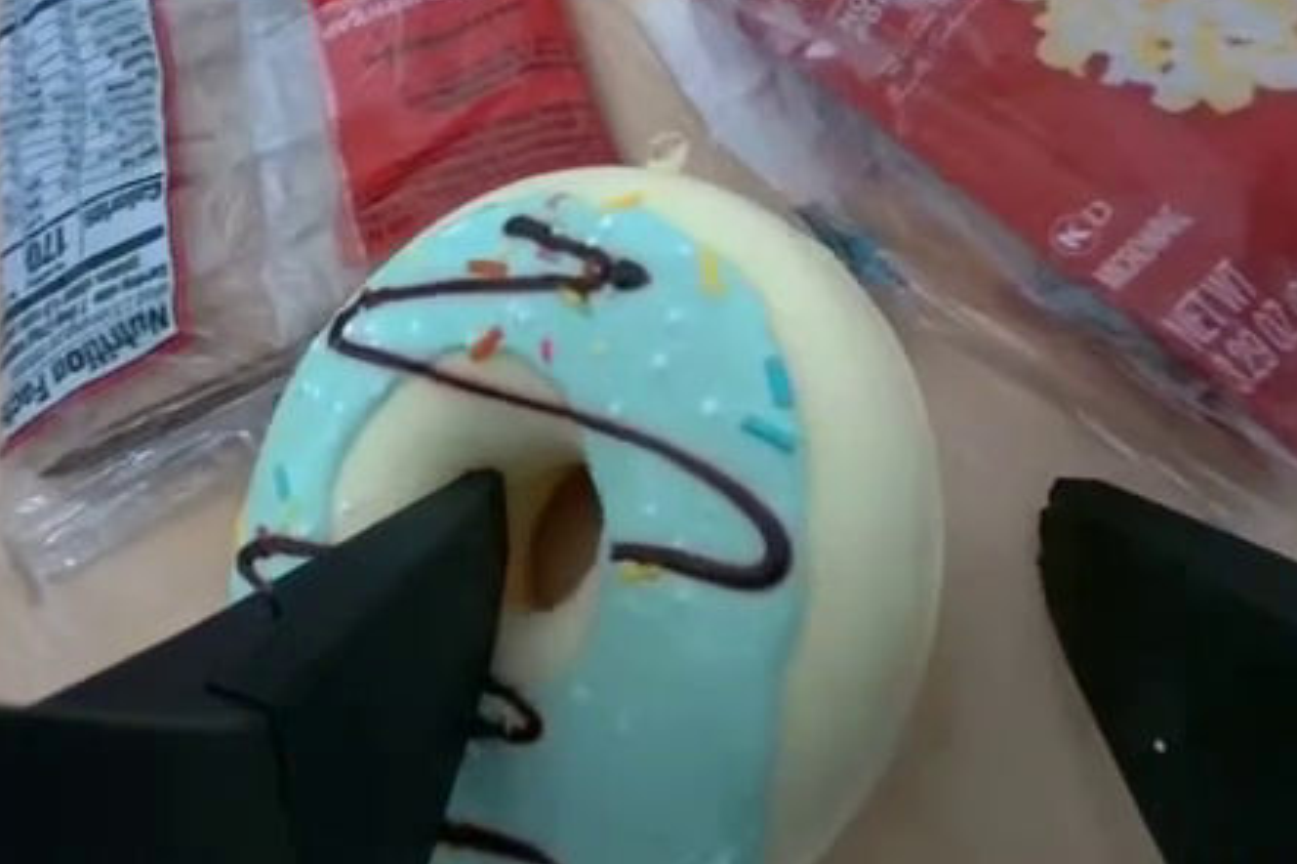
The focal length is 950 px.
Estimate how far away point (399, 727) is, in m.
0.077
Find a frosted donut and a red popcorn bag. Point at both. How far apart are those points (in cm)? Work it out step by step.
Frosted donut: pixel (607, 326), depth: about 9.3 cm
Red popcorn bag: pixel (1169, 60), depth: about 10.8 cm
Difference across the image: about 7.1 cm
Depth difference = 10.8 - 9.3 = 1.5 cm
Straight-line distance = sqrt(difference across the image^2 + depth difference^2) = sqrt(7.1^2 + 1.5^2) = 7.3 cm
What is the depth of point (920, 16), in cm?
11.9
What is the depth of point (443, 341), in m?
0.099
